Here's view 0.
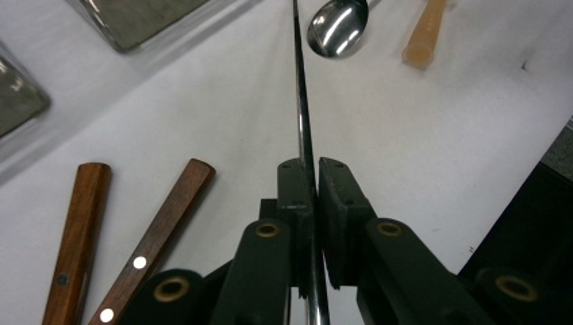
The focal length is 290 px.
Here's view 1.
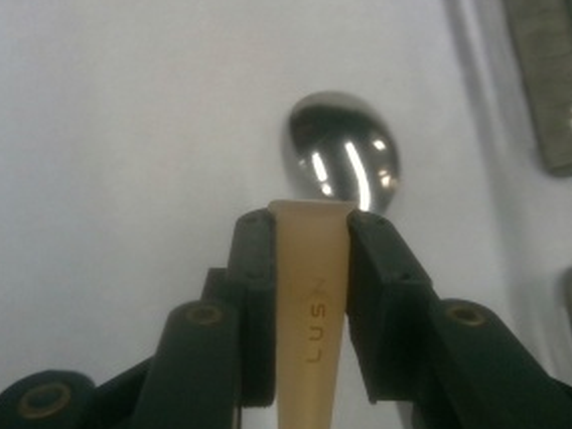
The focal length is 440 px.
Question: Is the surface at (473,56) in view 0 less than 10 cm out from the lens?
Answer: No

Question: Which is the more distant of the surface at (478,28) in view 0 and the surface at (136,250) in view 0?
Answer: The surface at (478,28) in view 0

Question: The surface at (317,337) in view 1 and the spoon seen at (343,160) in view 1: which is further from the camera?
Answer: The spoon seen at (343,160) in view 1

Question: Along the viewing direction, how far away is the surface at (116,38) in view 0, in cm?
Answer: 18.6 cm

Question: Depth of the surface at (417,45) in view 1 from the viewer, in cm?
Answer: 17.7 cm

